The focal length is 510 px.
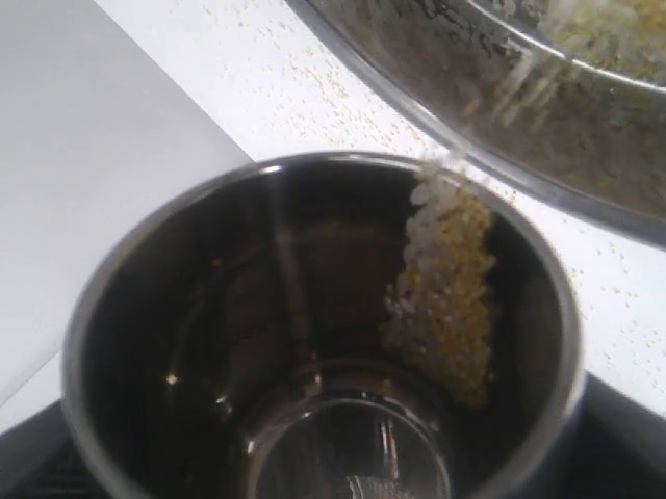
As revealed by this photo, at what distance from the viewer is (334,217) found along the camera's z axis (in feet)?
0.36

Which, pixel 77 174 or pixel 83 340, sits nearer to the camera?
pixel 83 340

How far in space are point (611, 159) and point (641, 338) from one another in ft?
0.55

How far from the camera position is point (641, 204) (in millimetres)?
111

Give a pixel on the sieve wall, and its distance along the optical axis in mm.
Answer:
(523, 107), 135 mm

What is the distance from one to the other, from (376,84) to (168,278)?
0.08 metres

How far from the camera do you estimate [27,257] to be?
2.569 ft

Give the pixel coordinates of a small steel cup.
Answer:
(208,343)

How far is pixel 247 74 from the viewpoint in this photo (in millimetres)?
342

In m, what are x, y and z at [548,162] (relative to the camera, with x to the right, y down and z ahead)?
(0.053, -0.016, 0.126)

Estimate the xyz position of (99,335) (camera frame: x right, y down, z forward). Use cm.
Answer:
(-3.7, 1.7, 8.3)

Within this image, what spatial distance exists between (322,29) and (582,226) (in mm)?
143

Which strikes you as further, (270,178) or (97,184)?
(97,184)

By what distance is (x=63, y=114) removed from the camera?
2.697 ft

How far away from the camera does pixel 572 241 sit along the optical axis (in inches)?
9.03

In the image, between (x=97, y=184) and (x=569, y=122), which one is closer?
(x=569, y=122)

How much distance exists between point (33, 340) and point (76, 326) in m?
0.82

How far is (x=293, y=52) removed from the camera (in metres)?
0.28

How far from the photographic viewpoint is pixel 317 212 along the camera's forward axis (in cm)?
11.0
